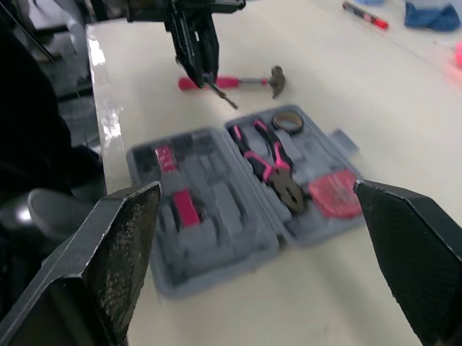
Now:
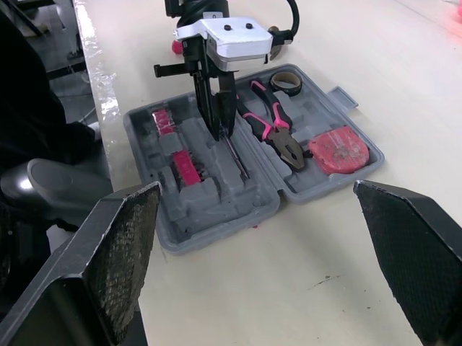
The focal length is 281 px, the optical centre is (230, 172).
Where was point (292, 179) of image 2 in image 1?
[292, 222]
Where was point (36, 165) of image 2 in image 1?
[37, 196]
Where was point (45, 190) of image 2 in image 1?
[43, 222]
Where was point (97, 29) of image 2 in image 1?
[107, 63]
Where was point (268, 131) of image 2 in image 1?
[268, 172]
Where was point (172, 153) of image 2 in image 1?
[172, 192]
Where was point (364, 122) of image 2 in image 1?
[364, 165]
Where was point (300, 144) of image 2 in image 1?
[301, 186]
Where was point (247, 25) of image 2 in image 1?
moved
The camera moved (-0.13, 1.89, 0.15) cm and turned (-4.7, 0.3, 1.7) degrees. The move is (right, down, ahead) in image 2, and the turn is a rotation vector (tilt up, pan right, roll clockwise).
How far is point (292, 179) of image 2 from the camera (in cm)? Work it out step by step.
In image 1: (292, 222)
Lens distortion: small
With the camera's turn undone = (292, 222) rotated by (4.7, -0.3, -1.7) degrees = (291, 197)
Parallax in y = 197 - 179 = 18 px
Pixels from centre = 197 - 172 = 25 px
Depth = (focal length × move down - pixels from centre × move ahead) / parallax = (281 × 1.89 - 25 × 0.15) / 18 = (531.09 - 3.75) / 18 = 527.34 / 18 = 29.3 cm
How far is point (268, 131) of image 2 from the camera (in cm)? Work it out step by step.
In image 1: (268, 172)
Lens distortion: small
With the camera's turn undone = (268, 172) rotated by (4.7, -0.3, -1.7) degrees = (266, 148)
Parallax in y = 148 - 131 = 17 px
Pixels from centre = 148 - 172 = -24 px
Depth = (focal length × move down - pixels from centre × move ahead) / parallax = (281 × 1.89 - (-24) × 0.15) / 17 = (531.09 - (-3.6)) / 17 = 534.69 / 17 = 31.5 cm
